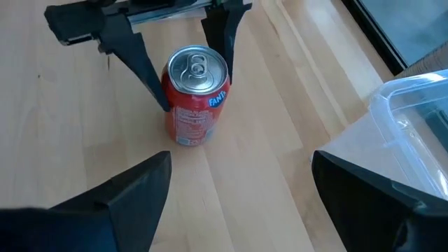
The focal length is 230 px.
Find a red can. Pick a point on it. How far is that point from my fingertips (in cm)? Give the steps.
Where the fingertips would meet: at (245, 165), depth ~ 10.9 cm
Red can: at (194, 75), depth ~ 20.1 cm
Forward = object depth - fingertip depth = 20.1 - 10.9 = 9.2 cm
Right of the fingertips ~ -3.6 cm
Down from the fingertips ~ -6.4 cm
Distance = sqrt(forward**2 + right**2 + down**2) = sqrt(9.2**2 + (-3.6)**2 + (-6.4)**2) = 11.8 cm
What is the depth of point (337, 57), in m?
0.416
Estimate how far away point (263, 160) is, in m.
0.309
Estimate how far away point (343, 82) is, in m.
0.392
